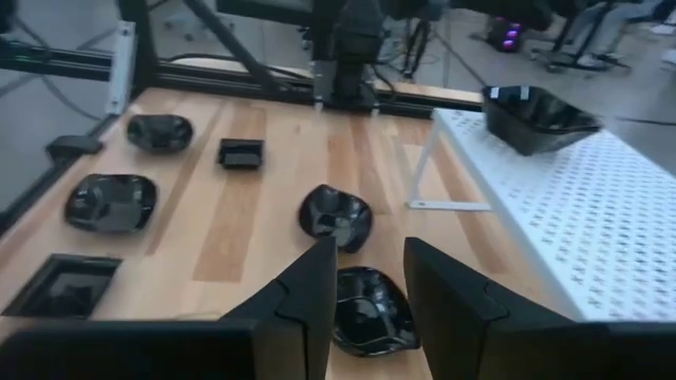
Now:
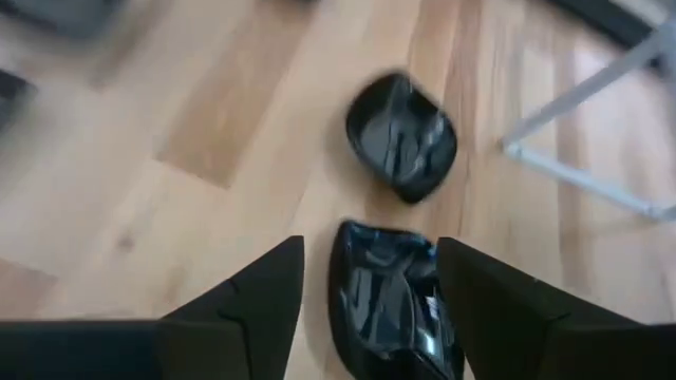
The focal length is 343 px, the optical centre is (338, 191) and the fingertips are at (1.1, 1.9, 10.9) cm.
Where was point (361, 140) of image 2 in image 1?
[313, 231]
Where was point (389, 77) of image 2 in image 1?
[315, 191]
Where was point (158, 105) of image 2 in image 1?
[187, 252]
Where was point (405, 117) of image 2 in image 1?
[334, 208]
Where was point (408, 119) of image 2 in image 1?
[336, 209]
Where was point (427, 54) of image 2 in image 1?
[340, 172]
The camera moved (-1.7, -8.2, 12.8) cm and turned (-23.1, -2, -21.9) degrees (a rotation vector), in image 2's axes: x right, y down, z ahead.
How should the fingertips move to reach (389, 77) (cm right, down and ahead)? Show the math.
Match in image 1: (315, 191)
Lens distortion: small
Without the rotation = (315, 191) rotated by (23.1, 2, 21.9) degrees = (355, 41)
Parallax in y = 41 - 77 = -36 px
Pixels from centre = 41 - 191 = -150 px
Depth = (focal length * move down - pixels from centre * move ahead) / parallax = (343 * (-8.2) - (-150) * 12.8) / (-36) = (-2812.6 - (-1920)) / (-36) = -892.6 / (-36) = 24.8 cm
Right of the camera = (x - centre x) * depth / focal length = (389 - 338) * 24.8 / 343 = 3.7 cm
Down from the camera = (y - centre y) * depth / focal length = (77 - 191) * 24.8 / 343 = -8.2 cm
Offset = (right, down, depth) - fingertips = (3.7, -8.2, 24.8) - (1.1, 1.9, 10.9) = (2.6, -10.1, 13.9) cm
Between the fingers? no
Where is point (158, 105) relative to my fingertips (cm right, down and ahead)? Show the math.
Match in image 1: (187, 252)
Lens distortion: small
Without the rotation = (187, 252) rotated by (23.1, 2, 21.9) degrees = (210, 54)
Parallax in x = 210 - 158 = 52 px
Pixels from centre = 210 - 338 = -128 px
Depth = (focal length * move right - pixels from centre * move ahead) / parallax = (343 * (-1.7) - (-128) * 12.8) / 52 = (-583.1 - (-1638.4)) / 52 = 1055.3 / 52 = 20.3 cm
Right of the camera = (x - centre x) * depth / focal length = (158 - 338) * 20.3 / 343 = -10.7 cm
Down from the camera = (y - centre y) * depth / focal length = (105 - 191) * 20.3 / 343 = -5.1 cm
Offset = (right, down, depth) - fingertips = (-10.7, -5.1, 20.3) - (1.1, 1.9, 10.9) = (-11.8, -7.0, 9.4) cm
Between the fingers? no
